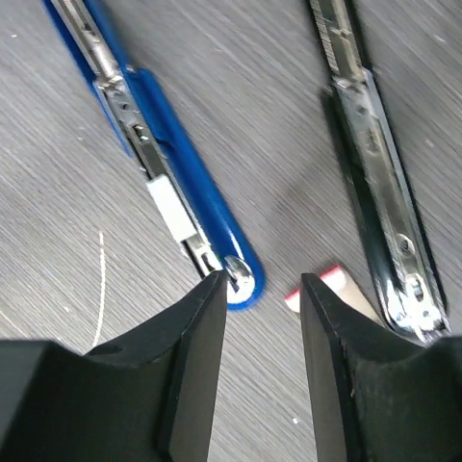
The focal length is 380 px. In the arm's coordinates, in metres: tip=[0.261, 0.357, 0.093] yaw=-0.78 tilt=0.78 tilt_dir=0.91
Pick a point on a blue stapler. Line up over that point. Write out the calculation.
Blue stapler: pixel (187, 196)
Where the gripper would land: (280, 250)
Gap right in the image ~ -0.047 m
Gap up in the image ~ 0.033 m
Image right, in the arm's axes = (cos(yaw), sin(yaw)) = (cos(-0.78), sin(-0.78)) = (0.711, -0.703)
Image up, in the arm's axes = (-sin(yaw), cos(yaw)) = (0.703, 0.711)
Move = gap right * image right + gap up * image up = -0.047 * (0.711, -0.703) + 0.033 * (0.703, 0.711) = (-0.010, 0.057) m
Target = tip + move = (0.261, 0.357) + (-0.010, 0.057) = (0.251, 0.414) m
Length of the move = sqrt((-0.010)**2 + 0.057**2) = 0.058 m
Lined up already (within 0.02 m)? 0.058 >= 0.02, so no
